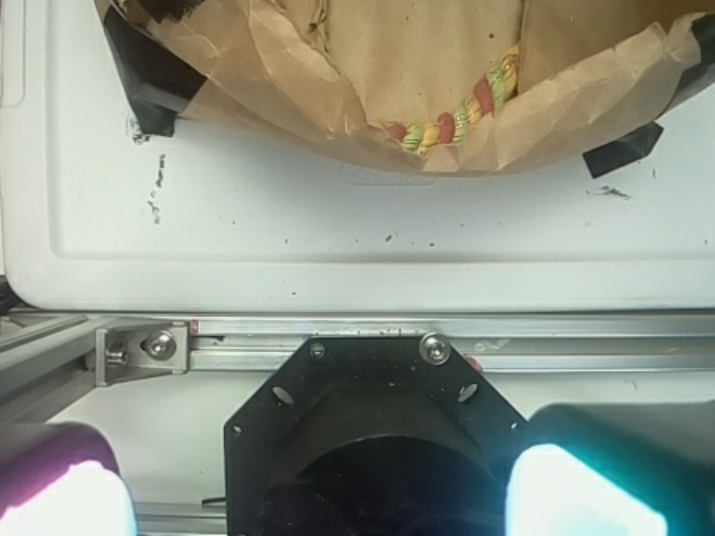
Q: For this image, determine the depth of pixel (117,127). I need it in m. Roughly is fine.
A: 0.25
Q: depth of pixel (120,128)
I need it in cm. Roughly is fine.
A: 25
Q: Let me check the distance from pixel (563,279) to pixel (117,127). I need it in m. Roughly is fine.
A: 0.24
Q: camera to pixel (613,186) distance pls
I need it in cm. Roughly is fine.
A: 28
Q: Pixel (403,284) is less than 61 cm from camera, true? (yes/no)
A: Yes.
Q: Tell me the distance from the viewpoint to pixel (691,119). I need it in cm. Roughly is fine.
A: 28
